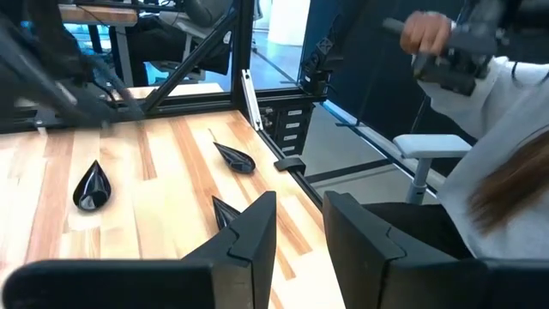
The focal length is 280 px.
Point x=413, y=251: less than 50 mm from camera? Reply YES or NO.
NO.
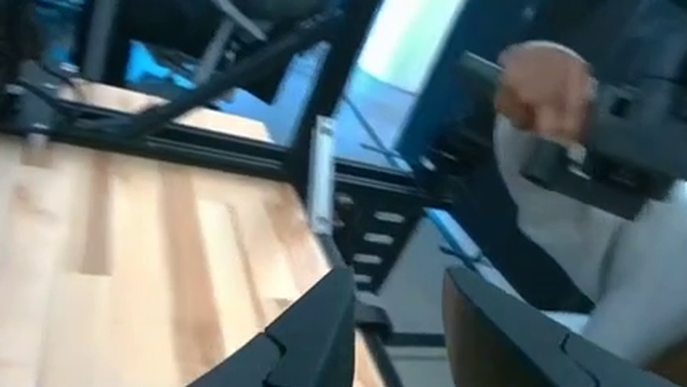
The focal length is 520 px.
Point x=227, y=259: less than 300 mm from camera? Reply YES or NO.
NO.
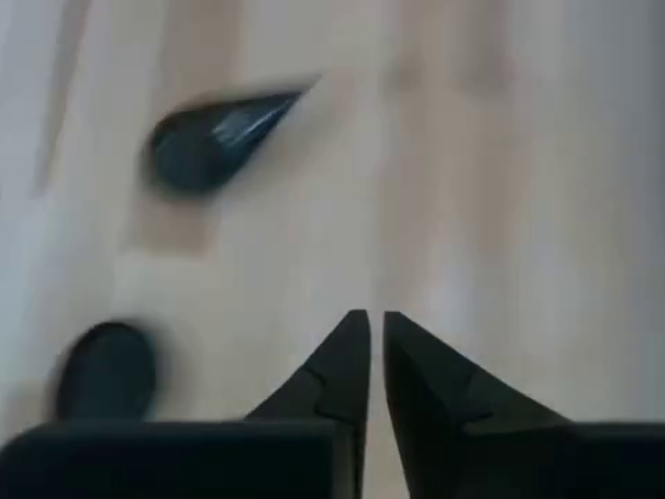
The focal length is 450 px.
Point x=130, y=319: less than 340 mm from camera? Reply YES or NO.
YES.
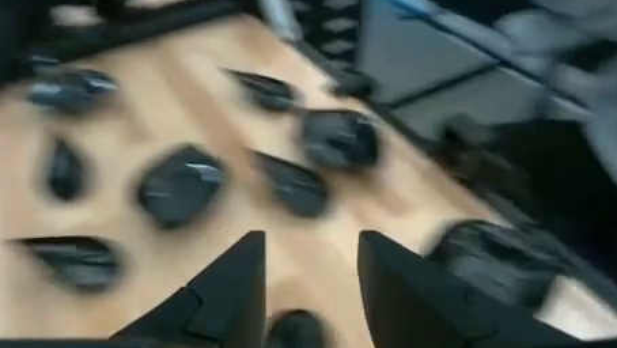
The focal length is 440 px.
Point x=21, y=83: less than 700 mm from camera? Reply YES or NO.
YES.
